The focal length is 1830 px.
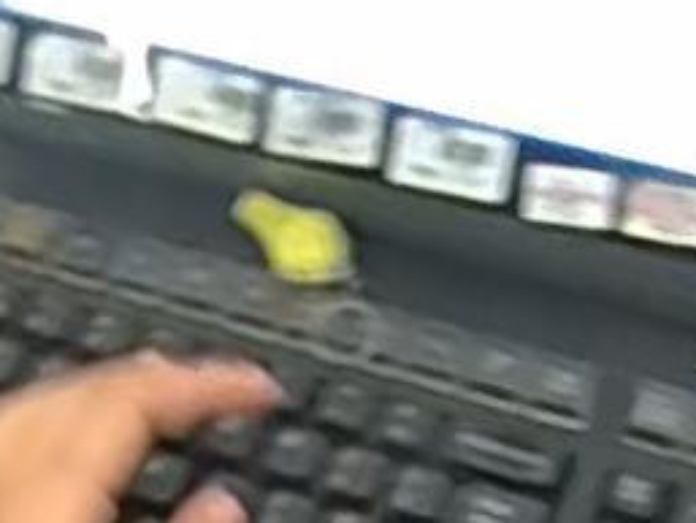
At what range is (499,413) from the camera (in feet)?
1.74

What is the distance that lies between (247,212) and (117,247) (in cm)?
4.2

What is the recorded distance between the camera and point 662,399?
0.53 metres

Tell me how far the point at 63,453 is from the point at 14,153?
0.601ft

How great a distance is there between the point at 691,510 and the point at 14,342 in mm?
203

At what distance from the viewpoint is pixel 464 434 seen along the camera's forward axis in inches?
20.72

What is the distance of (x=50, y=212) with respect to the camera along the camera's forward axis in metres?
0.57

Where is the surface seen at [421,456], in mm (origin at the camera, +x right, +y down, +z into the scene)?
(21, 55, 523)

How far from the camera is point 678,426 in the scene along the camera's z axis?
20.57 inches

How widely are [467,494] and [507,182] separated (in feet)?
0.29

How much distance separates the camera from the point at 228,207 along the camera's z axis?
57.0cm

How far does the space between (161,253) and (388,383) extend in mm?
83

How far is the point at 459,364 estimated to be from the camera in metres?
0.54

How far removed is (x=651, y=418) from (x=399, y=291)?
0.277 ft

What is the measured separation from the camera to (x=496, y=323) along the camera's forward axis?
1.794ft

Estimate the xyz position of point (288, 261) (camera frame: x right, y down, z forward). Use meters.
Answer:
(-0.018, 0.000, 0.550)

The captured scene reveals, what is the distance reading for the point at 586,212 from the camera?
1.666 feet

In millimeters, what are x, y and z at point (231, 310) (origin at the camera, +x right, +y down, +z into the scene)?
(-35, 15, 551)
